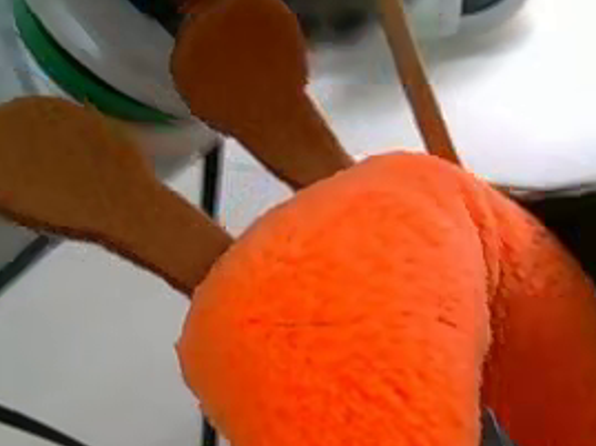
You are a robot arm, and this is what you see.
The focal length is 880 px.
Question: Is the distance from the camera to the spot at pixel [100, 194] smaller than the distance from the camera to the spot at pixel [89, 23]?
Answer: Yes

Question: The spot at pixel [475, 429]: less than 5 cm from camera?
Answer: No

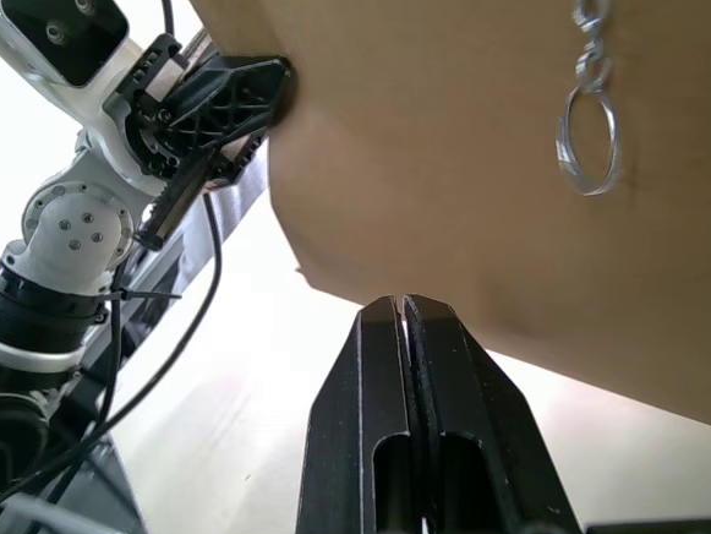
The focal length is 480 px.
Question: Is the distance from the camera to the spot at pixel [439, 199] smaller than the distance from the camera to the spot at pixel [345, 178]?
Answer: Yes

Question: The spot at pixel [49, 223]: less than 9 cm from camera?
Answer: No

